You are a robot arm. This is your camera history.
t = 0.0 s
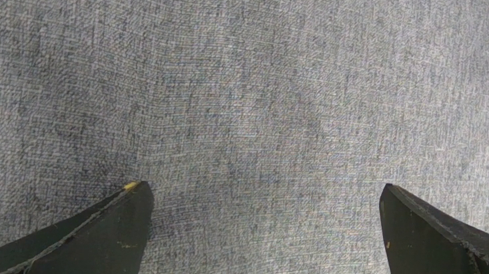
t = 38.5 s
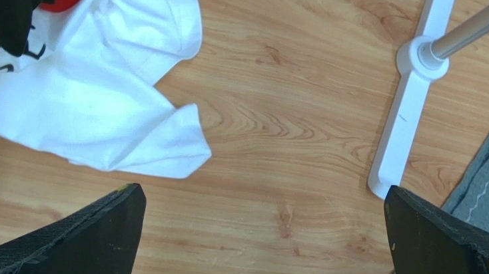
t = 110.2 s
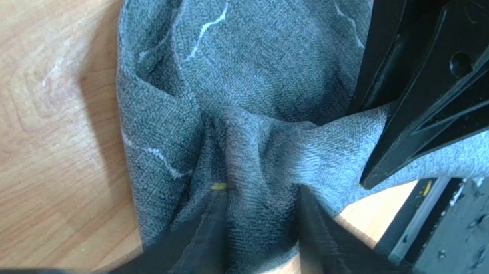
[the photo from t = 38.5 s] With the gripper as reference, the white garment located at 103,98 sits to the left.
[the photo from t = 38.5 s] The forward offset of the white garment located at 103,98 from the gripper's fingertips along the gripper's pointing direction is 192 mm.
